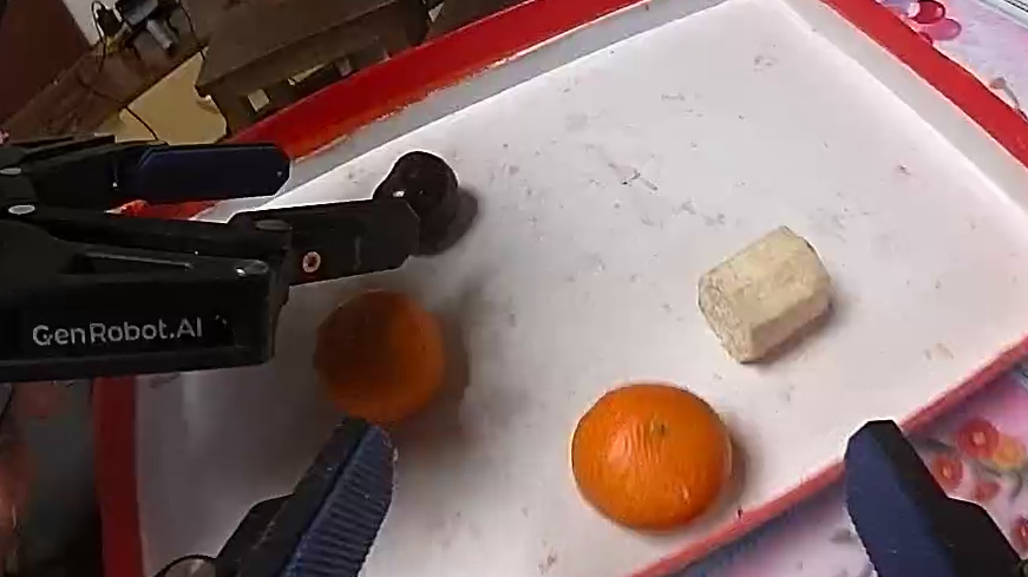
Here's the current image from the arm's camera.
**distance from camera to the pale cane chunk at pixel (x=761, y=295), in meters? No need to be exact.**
About 0.18 m from the camera.

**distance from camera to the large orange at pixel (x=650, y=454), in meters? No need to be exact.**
About 0.15 m from the camera.

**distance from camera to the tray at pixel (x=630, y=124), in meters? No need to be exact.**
About 0.26 m from the camera.

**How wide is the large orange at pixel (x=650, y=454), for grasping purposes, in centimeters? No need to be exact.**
Around 4 cm across.

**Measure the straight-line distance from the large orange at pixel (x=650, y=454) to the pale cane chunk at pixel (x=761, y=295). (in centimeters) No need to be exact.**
I'd say 5 cm.

